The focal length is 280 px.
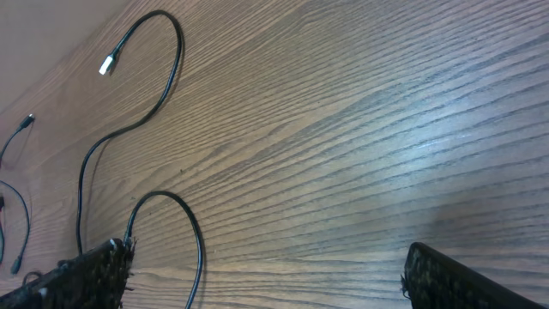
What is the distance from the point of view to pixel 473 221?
7.15 inches

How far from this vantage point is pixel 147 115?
1.188ft

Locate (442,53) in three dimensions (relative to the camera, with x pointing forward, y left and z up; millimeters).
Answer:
(197, -121, 71)

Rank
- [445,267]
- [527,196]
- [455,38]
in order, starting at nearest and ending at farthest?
[445,267] → [527,196] → [455,38]

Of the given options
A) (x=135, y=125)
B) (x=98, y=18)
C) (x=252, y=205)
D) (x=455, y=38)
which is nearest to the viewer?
(x=455, y=38)

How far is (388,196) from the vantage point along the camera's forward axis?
0.210 metres

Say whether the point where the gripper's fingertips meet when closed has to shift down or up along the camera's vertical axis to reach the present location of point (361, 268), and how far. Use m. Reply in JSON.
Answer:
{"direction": "down", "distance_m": 0.055}

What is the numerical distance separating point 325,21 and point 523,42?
0.140 m

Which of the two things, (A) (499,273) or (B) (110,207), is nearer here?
(A) (499,273)

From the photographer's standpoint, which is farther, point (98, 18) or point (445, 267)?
point (98, 18)

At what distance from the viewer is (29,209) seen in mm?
537

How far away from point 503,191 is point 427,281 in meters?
0.136

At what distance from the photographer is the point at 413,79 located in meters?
0.205

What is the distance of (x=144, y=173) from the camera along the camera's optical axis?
14.21 inches

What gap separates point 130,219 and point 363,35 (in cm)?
34.8

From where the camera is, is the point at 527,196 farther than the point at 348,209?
No

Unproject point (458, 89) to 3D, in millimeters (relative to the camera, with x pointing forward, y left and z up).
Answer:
(191, -129, 44)

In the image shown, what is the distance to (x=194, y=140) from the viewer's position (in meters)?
0.318

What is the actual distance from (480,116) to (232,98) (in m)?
0.215

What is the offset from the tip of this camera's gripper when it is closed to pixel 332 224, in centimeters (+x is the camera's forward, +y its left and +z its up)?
(13.5, -5.0, -2.4)

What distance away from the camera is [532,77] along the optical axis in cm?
17.1

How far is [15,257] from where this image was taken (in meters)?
0.559

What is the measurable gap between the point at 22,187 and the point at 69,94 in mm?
245

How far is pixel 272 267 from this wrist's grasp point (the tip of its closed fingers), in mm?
176

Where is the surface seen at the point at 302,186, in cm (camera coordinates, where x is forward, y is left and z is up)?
(24.6, -2.7, -3.0)

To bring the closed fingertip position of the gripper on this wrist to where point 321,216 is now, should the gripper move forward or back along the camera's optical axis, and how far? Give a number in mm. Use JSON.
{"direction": "forward", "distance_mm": 141}

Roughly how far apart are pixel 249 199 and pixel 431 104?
0.176 metres
